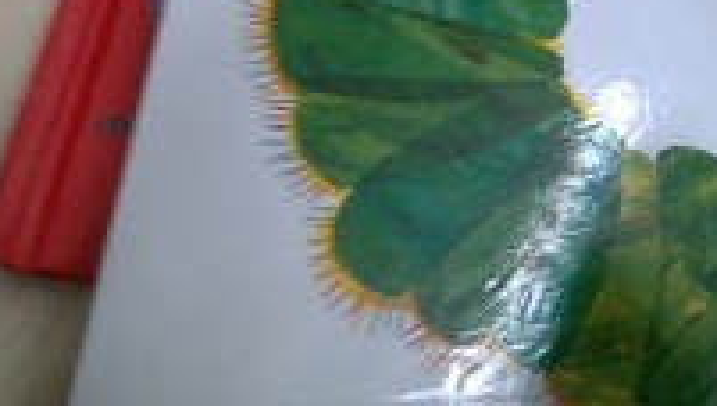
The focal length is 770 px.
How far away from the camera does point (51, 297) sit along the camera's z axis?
117 millimetres

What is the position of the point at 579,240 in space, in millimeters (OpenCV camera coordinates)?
(29, 5, 108)

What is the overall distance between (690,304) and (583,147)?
0.082ft

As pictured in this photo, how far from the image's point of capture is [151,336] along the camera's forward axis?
9.4 cm

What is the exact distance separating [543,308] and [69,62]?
78 mm

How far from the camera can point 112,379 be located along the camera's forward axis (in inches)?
3.34

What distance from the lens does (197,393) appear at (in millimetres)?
92

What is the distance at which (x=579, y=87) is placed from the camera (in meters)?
0.115

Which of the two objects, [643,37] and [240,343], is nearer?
[240,343]

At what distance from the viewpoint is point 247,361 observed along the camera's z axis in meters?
0.095

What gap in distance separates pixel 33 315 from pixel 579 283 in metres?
0.079

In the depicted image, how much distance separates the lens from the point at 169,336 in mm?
94

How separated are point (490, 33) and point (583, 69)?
0.015 m

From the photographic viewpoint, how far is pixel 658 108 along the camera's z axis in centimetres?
11.7

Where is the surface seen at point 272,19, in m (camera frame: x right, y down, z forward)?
(-0.012, -0.026, 0.108)

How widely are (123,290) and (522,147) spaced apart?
5.7 cm

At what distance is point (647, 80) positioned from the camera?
0.118 meters

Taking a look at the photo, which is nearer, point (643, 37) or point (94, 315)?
point (94, 315)

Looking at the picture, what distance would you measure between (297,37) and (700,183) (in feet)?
0.200

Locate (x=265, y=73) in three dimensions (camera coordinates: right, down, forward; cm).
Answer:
(-1.3, -1.8, 10.5)
